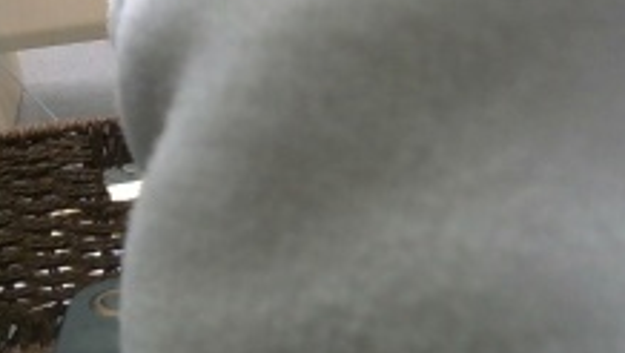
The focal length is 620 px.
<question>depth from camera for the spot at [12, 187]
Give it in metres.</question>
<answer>0.285 m.</answer>
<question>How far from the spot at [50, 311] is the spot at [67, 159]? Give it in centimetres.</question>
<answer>9.2 cm.</answer>
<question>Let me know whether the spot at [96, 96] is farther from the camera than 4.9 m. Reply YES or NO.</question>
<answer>NO.</answer>
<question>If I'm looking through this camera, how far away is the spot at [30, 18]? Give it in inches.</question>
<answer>58.1 in.</answer>
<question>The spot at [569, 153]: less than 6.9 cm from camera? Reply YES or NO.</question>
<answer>YES.</answer>
